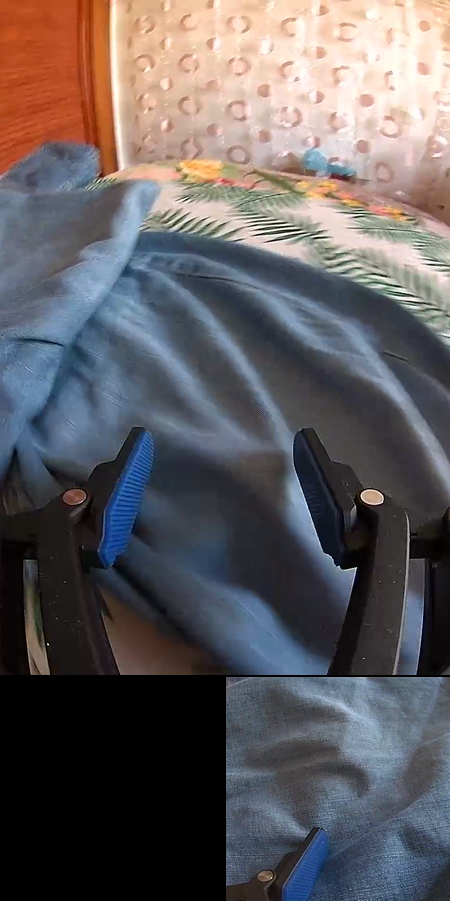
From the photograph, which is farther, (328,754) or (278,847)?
(328,754)

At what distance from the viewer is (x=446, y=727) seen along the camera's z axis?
0.15m

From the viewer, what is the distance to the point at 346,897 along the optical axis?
85 millimetres

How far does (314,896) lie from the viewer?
0.09 metres

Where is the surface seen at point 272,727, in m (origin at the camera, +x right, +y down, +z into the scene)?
(-0.046, -0.040, 0.143)

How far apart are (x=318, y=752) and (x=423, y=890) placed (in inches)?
3.89

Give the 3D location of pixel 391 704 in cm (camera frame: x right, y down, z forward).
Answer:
(4.0, -6.6, 16.2)

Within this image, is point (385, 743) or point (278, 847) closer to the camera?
point (278, 847)

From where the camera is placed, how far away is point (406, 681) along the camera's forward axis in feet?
0.56

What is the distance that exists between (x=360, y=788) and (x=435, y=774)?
4.9 cm

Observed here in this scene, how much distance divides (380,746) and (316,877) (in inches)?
3.62

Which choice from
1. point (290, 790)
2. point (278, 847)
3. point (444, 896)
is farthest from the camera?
point (290, 790)

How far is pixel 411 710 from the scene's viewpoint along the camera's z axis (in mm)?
162

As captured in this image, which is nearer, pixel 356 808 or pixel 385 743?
pixel 356 808

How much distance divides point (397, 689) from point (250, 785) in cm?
13.6

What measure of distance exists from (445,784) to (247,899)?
0.395 feet

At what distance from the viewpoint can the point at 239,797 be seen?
0.423 ft

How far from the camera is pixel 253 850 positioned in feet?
0.36

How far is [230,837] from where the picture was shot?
115 mm

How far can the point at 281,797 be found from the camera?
0.13 m

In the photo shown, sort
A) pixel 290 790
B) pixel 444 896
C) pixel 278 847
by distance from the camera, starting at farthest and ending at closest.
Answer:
pixel 290 790 > pixel 278 847 > pixel 444 896

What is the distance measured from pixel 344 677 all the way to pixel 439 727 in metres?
0.09

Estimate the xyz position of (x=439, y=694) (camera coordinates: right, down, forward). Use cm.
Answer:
(8.7, -8.6, 17.1)
